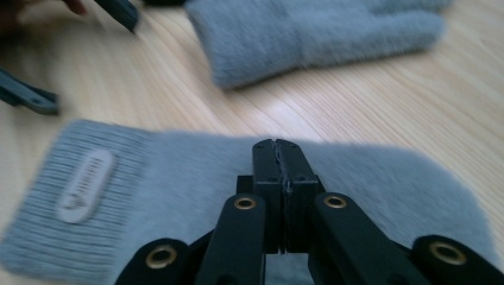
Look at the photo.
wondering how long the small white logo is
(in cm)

4.4cm

